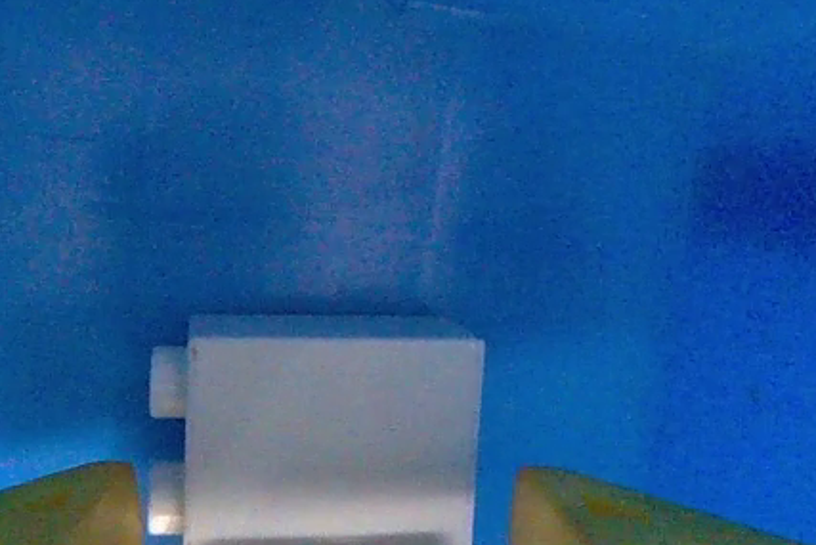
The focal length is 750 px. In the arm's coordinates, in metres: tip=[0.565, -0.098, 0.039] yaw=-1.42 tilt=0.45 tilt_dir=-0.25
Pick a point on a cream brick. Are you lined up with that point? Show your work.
Cream brick: pixel (333, 435)
Where the gripper would land: (322, 503)
Gap right in the picture: about 0.001 m
Gap up in the picture: about 0.009 m
Picture right, in the arm's axes = (cos(yaw), sin(yaw)) = (cos(-1.42), sin(-1.42)) = (0.150, -0.989)
Picture up, in the arm's axes = (-sin(yaw), cos(yaw)) = (0.989, 0.150)
Move = gap right * picture right + gap up * picture up = 0.001 * (0.150, -0.989) + 0.009 * (0.989, 0.150) = (0.009, 0.000) m
New position = tip + move = (0.565, -0.098) + (0.009, 0.000) = (0.574, -0.098) m
Distance to move = sqrt(0.009^2 + 0.000^2) = 0.009 m
Lined up (within 0.02 m)? 0.009 < 0.02, so yes
